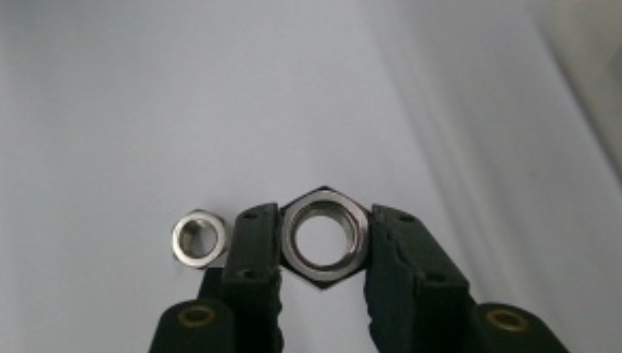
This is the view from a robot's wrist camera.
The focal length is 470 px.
- Where along the depth axis is the surface at (580, 215), counting from the camera? A rough figure will do. Use a full sentence.
- The camera's distance to the surface at (580, 215) comes out to 18 cm.
- Give me the direct distance from the surface at (122, 50) to the surface at (580, 215). A rough figure will do. Use a full sentence.
- The estimated distance from the surface at (580, 215) to the surface at (122, 50) is 20 cm.
- which is deeper the surface at (595, 174) or the surface at (54, 80)
Use a full sentence.
- In this photo, of the surface at (595, 174) and the surface at (54, 80), the more distant one is the surface at (54, 80).
- Which lies at the greater depth: the surface at (148, 129) or the surface at (242, 277)? Use a full sentence.
- Comparing the surface at (242, 277) and the surface at (148, 129), the more distant object is the surface at (148, 129).
- Let me check the distance from the surface at (242, 277) to the surface at (54, 80). A rough figure will do. Use a full sentence.
- The distance separating the surface at (242, 277) and the surface at (54, 80) is roughly 18 cm.
